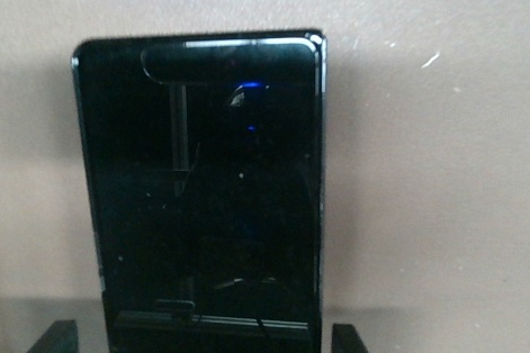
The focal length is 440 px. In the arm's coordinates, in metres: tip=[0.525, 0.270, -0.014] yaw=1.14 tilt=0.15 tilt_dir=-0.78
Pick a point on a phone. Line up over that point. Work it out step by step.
Phone: pixel (201, 186)
Going straight down, the gripper lands at: (209, 334)
Gap right in the image ≈ 0.001 m
Gap up in the image ≈ 0.064 m
Image right, in the arm's axes = (cos(yaw), sin(yaw)) = (cos(1.14), sin(1.14)) = (0.418, 0.909)
Image up, in the arm's axes = (-sin(yaw), cos(yaw)) = (-0.909, 0.418)
Move = gap right · image right + gap up · image up = 0.001 · (0.418, 0.909) + 0.064 · (-0.909, 0.418) = (-0.058, 0.028) m
Target = tip + move = (0.525, 0.270) + (-0.058, 0.028) = (0.467, 0.298) m
Distance to move = √((-0.058)² + 0.028²) = 0.064 m
Lined up before the move (within 0.02 m)? 0.064 ≥ 0.02, so no
